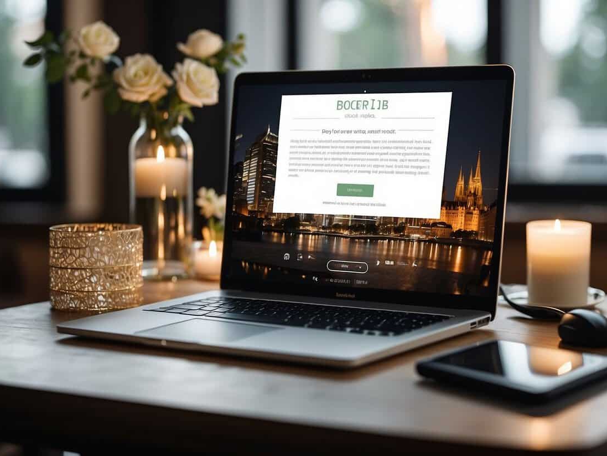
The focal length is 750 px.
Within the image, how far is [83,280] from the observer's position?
1015 mm

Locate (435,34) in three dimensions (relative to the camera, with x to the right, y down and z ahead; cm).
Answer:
(48, -71, 274)

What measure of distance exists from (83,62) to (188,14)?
65.0 inches

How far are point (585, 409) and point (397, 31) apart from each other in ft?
7.89

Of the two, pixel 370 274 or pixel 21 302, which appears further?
pixel 21 302

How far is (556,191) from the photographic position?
2.61m

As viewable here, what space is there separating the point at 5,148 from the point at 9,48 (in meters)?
0.44

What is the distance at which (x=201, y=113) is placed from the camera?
295cm

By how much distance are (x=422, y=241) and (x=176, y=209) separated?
54 cm

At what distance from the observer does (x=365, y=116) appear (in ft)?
3.42

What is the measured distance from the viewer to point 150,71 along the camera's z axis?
4.26 feet

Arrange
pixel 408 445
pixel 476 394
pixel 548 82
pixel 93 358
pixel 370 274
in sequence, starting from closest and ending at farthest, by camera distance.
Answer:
1. pixel 408 445
2. pixel 476 394
3. pixel 93 358
4. pixel 370 274
5. pixel 548 82

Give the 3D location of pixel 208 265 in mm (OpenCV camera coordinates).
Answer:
(-166, 65, 1312)

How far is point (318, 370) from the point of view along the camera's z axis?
71cm

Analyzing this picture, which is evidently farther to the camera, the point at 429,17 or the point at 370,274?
the point at 429,17

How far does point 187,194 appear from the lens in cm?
138

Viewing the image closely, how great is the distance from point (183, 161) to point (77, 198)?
6.40ft

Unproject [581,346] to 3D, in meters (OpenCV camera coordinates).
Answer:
(0.31, 0.13, 0.83)

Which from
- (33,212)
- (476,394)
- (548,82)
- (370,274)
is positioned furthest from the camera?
(33,212)

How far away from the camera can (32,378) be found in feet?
2.27

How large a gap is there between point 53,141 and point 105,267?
2369 millimetres

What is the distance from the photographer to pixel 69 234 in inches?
39.6

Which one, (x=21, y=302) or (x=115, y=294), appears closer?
(x=115, y=294)
